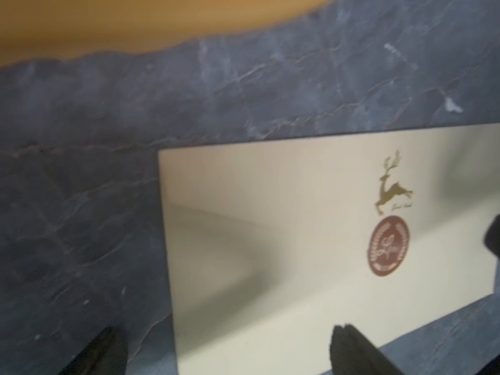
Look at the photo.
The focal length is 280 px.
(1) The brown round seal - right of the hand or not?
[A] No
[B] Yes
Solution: [B]
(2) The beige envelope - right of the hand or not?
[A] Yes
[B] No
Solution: [A]
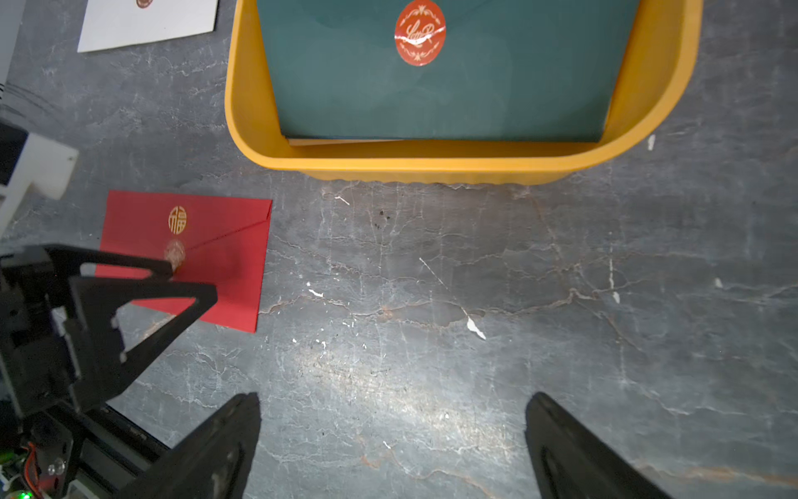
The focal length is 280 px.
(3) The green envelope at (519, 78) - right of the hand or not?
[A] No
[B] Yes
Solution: [B]
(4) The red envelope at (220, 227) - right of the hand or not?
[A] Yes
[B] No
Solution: [B]
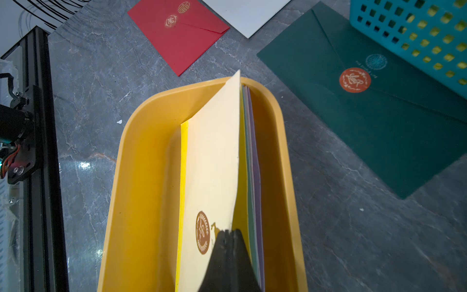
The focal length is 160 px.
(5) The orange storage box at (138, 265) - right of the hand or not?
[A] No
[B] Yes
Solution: [A]
